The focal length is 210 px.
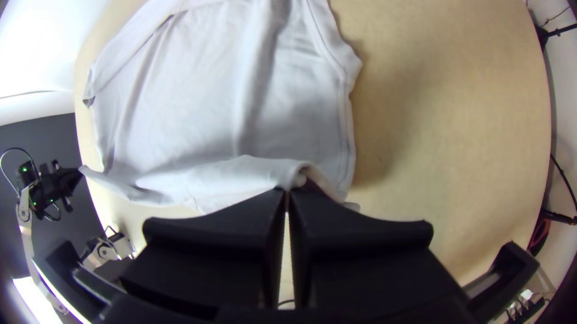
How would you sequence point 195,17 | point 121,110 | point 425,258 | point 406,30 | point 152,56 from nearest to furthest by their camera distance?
point 425,258, point 406,30, point 195,17, point 152,56, point 121,110

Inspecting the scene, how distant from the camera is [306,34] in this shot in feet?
0.609

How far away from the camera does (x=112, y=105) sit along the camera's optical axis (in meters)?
0.319

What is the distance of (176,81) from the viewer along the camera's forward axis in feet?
0.809

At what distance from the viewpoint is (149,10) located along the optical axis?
0.252 metres

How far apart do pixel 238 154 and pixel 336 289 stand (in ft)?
0.638

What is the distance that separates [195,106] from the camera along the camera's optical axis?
24.1 cm

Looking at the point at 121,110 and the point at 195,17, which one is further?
the point at 121,110

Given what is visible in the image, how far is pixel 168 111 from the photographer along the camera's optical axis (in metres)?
0.258

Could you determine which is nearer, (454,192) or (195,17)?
(454,192)

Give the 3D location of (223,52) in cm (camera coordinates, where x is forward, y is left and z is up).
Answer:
(21.8, 7.4, 9.8)

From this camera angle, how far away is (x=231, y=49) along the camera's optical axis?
21.4cm

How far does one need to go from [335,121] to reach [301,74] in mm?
56

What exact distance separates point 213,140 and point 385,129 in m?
0.190

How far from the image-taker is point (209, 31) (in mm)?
220

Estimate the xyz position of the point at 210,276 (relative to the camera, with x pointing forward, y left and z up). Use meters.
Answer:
(0.032, 0.015, -0.028)

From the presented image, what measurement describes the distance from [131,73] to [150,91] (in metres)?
0.078

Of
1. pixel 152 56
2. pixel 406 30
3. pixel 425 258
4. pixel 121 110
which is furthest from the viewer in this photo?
pixel 121 110

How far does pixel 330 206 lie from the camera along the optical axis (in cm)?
6.9

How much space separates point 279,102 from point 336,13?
108 mm

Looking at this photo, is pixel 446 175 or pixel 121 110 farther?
pixel 121 110

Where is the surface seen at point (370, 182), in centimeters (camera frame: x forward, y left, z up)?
(18.9, -8.2, -4.5)

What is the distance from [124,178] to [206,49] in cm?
30.9
